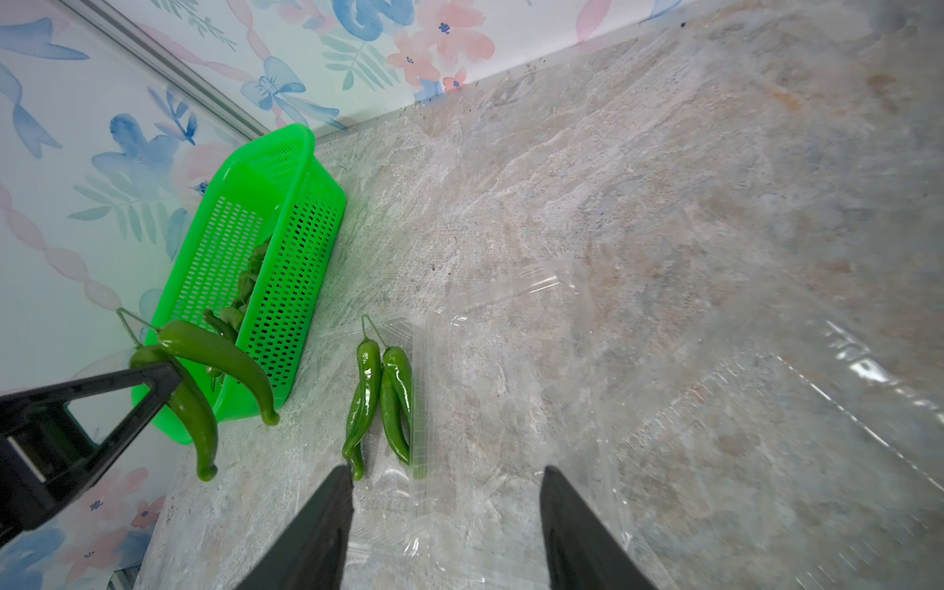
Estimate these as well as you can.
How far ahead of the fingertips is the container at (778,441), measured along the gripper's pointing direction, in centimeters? 7.4
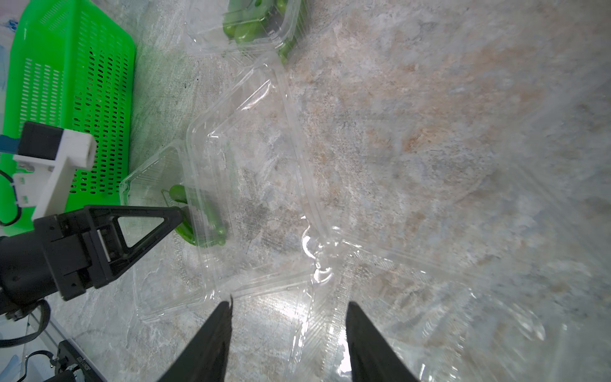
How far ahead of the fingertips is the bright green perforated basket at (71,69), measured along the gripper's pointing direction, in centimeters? 25.9
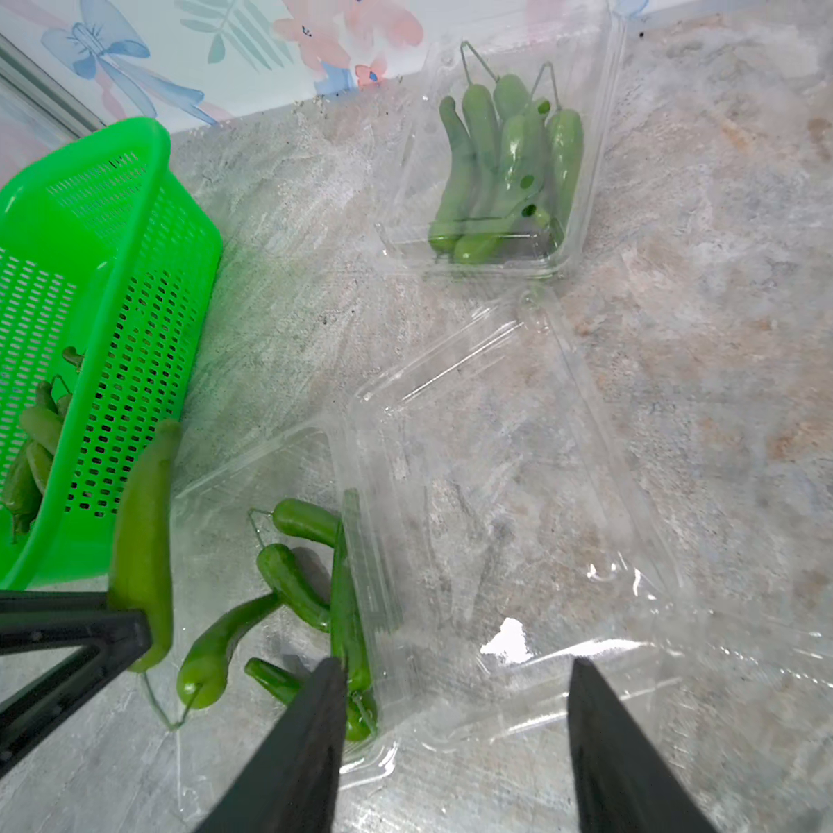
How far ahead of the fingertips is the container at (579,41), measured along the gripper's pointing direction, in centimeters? 36.3
